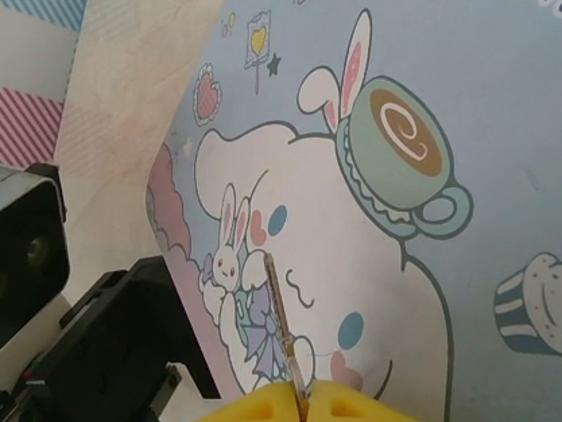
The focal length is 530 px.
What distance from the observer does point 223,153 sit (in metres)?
0.152

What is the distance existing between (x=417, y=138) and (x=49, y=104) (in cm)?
64.4

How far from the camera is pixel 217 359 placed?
13.9cm

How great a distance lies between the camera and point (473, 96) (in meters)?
0.088

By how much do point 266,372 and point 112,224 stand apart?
1.076 ft

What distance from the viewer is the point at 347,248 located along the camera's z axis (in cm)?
10.7

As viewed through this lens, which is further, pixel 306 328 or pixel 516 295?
pixel 306 328

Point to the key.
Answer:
[282, 326]

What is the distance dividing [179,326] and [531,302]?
151 millimetres

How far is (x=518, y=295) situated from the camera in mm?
77

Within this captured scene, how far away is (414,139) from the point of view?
0.096 meters

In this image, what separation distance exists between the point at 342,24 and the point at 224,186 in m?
0.055

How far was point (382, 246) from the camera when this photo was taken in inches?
3.92

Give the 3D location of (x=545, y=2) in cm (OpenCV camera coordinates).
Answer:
(4.0, -3.2, 8.0)

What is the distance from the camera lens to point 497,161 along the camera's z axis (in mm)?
83

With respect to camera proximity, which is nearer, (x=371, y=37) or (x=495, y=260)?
(x=495, y=260)

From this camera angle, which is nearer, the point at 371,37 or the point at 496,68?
the point at 496,68

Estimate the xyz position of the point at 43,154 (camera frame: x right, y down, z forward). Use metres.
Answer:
(-0.292, -0.070, 0.658)
